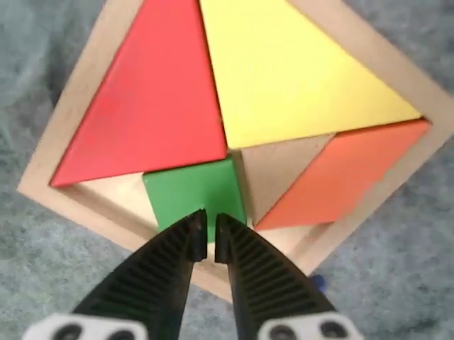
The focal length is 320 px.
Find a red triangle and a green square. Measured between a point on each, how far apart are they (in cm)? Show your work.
Red triangle: at (152, 120), depth ≈ 11.4 cm
Green square: at (179, 191), depth ≈ 12.5 cm
Gap across the image ≈ 2.7 cm
Depth gap = 12.5 - 11.4 = 1.1 cm
Total distance = sqrt(gap across the image^2 + depth gap^2) = sqrt(2.7^2 + 1.1^2) = 2.9 cm
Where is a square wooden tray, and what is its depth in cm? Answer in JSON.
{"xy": [98, 205], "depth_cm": 13.7}
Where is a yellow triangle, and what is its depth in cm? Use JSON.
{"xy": [289, 84], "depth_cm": 10.9}
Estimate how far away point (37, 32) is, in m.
0.112
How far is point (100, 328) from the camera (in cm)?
7.1
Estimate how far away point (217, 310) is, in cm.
16.4
